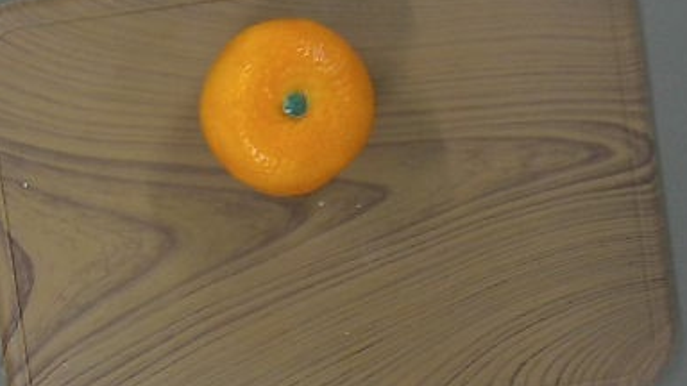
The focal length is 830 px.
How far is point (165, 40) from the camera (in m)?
0.367
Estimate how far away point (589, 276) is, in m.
0.368
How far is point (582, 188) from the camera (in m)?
0.368
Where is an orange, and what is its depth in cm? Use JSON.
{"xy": [287, 92], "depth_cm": 31.6}
